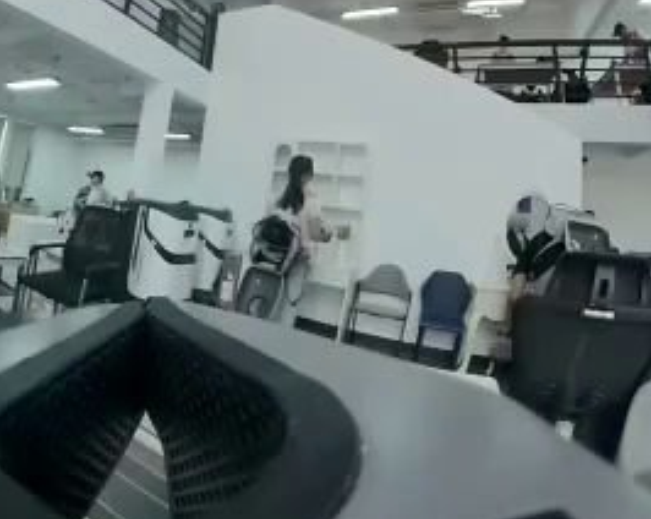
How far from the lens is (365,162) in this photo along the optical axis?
3.629m

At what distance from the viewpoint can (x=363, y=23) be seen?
659.5 centimetres

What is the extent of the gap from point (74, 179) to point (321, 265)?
450.1cm

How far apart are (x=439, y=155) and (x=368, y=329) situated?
1678 millimetres

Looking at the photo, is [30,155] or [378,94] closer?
[378,94]

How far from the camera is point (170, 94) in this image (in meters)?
3.290

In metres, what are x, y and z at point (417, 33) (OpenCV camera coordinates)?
(2.099, -4.089, 6.773)

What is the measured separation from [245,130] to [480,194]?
2329 mm

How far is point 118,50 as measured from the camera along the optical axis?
250.2 cm

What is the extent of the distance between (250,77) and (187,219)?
5.917ft

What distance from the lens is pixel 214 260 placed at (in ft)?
11.366

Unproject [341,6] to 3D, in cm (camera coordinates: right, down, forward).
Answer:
(66.0, -447.4, 611.6)

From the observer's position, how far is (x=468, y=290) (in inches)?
142.25

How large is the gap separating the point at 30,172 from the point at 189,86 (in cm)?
365.8

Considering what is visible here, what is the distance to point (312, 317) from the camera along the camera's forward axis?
3.746 meters

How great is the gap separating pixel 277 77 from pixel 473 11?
4.868 meters

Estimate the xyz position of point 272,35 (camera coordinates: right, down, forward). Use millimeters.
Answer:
(-407, -2380, 3607)

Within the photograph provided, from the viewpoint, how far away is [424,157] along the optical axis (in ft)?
11.855

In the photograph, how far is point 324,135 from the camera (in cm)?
365.0
